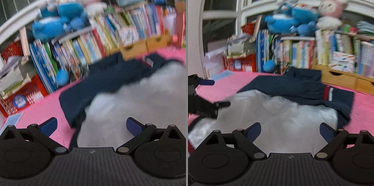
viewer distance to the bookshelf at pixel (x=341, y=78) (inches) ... 19
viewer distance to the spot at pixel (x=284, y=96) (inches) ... 15
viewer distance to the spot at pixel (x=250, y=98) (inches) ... 13
